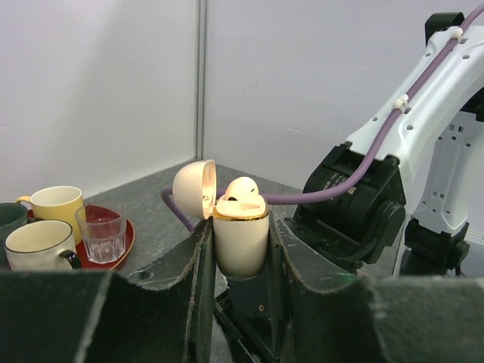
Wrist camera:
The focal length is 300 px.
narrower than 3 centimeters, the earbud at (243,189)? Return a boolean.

true

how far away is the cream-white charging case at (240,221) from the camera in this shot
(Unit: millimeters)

I'd say 108 millimeters.

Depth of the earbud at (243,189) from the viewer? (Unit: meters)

Roughly 0.119 meters.

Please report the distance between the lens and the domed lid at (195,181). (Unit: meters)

That's 0.111 meters.

